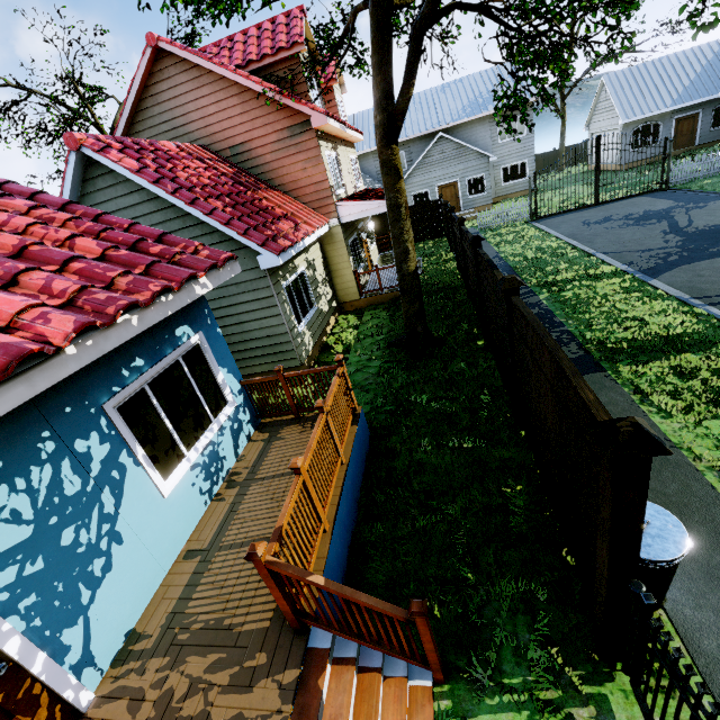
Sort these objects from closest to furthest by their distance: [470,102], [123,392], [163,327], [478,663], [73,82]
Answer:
[478,663] < [123,392] < [163,327] < [73,82] < [470,102]

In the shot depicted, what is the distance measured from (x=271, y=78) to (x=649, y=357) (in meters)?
12.9

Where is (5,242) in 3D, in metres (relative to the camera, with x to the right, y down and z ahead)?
(-3.85, -1.28, 3.91)

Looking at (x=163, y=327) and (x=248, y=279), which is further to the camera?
(x=248, y=279)

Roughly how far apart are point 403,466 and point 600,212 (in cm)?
1984

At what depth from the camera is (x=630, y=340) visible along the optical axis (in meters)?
7.64

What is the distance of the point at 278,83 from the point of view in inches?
432

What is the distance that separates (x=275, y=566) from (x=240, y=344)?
756 cm

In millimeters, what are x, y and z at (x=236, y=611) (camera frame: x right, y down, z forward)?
(-1254, 2560, 3666)

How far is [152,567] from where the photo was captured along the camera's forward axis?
4.13m

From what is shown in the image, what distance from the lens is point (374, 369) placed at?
9203 millimetres

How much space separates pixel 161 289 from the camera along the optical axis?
13.1ft

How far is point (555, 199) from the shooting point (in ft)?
77.4

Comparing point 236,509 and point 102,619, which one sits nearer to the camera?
point 102,619

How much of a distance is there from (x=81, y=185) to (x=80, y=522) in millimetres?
8255

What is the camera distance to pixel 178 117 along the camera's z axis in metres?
11.8

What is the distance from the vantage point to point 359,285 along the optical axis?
45.0ft

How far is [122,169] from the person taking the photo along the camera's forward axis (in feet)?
25.2

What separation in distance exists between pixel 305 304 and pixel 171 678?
8800 mm

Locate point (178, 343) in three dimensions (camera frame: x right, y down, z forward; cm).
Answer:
(-257, -23, 509)

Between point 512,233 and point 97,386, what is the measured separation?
791 inches

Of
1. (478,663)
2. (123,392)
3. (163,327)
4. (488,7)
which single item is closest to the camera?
(478,663)
